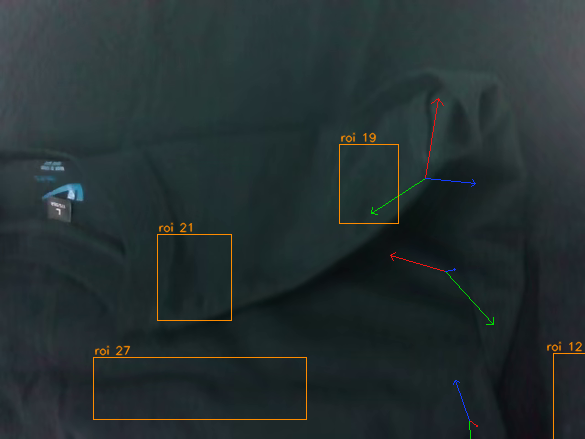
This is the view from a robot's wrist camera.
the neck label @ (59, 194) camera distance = 0.354 m
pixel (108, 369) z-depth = 0.288 m
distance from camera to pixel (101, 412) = 0.280 m
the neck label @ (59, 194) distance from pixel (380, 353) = 0.233 m
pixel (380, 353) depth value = 0.231 m
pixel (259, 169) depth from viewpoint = 0.294 m
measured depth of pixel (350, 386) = 0.232 m
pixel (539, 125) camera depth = 0.239 m
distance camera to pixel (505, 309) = 0.217 m
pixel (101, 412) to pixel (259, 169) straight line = 0.147 m
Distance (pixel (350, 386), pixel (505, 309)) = 0.070 m
